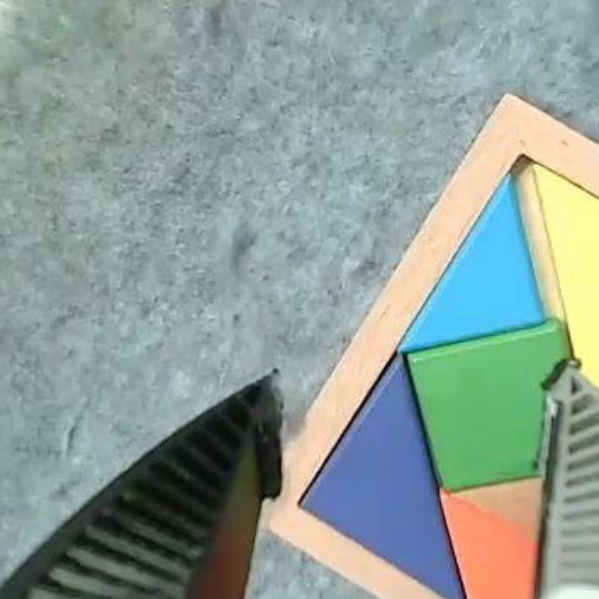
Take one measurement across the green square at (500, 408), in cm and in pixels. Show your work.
Physical span ~ 3.5 cm
Endpoints: (483, 337), (518, 479)
Span in the image = sqrt((518 - 483)**2 + (479 - 337)**2) = 146 px
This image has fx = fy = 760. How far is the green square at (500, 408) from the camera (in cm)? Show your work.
Depth = focal length * physical span / span in the image = 760 * 3.5 / 146 = 18.2 cm
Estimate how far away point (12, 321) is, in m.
0.206
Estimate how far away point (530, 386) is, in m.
0.175
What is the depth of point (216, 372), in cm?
19.9
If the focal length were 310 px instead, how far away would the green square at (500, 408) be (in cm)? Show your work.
Depth = focal length * physical span / span in the image = 310 * 3.5 / 146 = 7.4 cm
